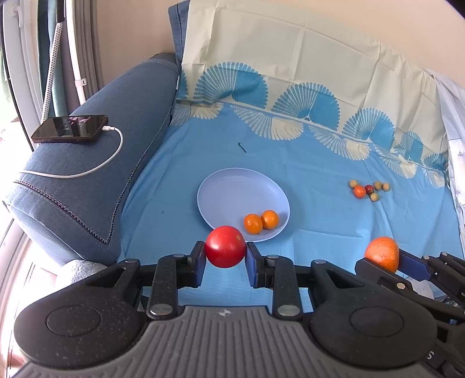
(1) Which direction, right or left, gets the phone over to the red tomato at (x=225, y=244)? Return JSON.
Solution: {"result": "right"}
(2) Is the gripper opening of 10mm too narrow to fit around the red tomato at (x=225, y=244)? Return JSON.
Solution: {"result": true}
(3) To end up at the red tomato at (x=225, y=244), does the phone have to move farther from the camera or closer to it? Return JSON.
Solution: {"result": "closer"}
(4) What horizontal direction, left or right, takes the phone to the shallow round pale-lilac plastic plate at (x=231, y=193) in this picture? Return JSON.
Solution: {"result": "right"}
(5) Is the red tomato at (x=225, y=244) farther from or closer to the camera than the shallow round pale-lilac plastic plate at (x=231, y=193)? State which. Return JSON.
Solution: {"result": "closer"}
(6) For moving the phone to the red tomato at (x=225, y=244), state the direction in the image: up or down. Return JSON.
Solution: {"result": "down"}
(7) With respect to the image's vertical axis, is the shallow round pale-lilac plastic plate at (x=231, y=193) displaced down or up from the phone? Return JSON.
Solution: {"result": "down"}
